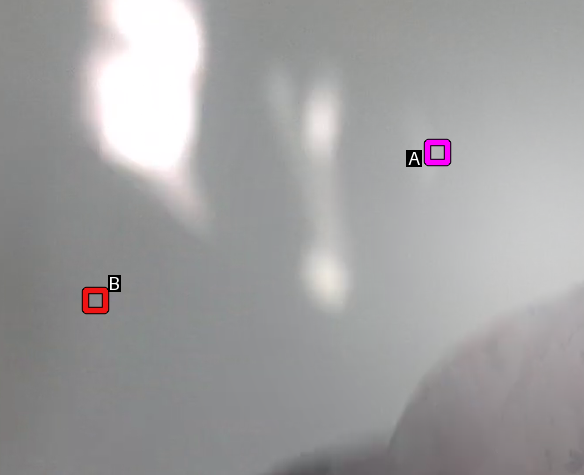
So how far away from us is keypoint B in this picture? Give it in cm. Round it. Around 55 cm.
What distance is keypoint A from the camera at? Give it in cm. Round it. I'd estimate 60 cm.
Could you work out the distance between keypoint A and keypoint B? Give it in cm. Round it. That's roughly 34 cm.
